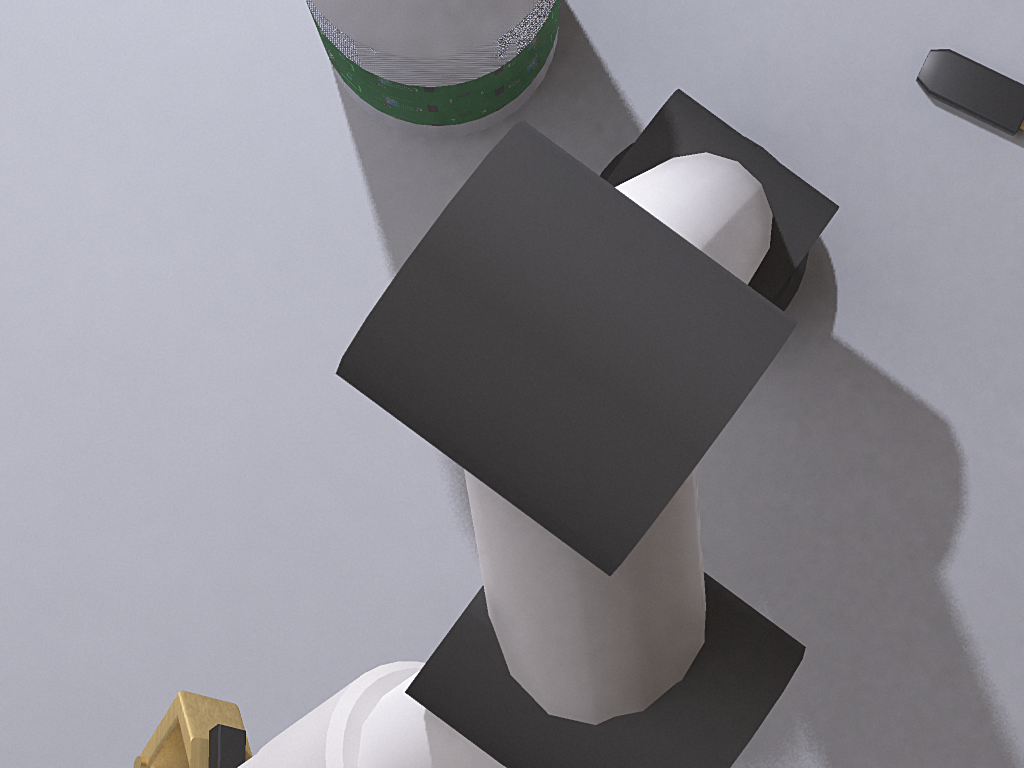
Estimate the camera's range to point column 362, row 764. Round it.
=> 3 ft
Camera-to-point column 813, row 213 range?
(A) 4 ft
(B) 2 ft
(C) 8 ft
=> (A)
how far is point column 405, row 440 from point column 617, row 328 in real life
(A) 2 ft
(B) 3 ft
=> (A)
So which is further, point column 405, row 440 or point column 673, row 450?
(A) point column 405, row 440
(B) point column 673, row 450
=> (A)
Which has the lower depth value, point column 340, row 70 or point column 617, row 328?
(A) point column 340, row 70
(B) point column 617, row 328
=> (B)
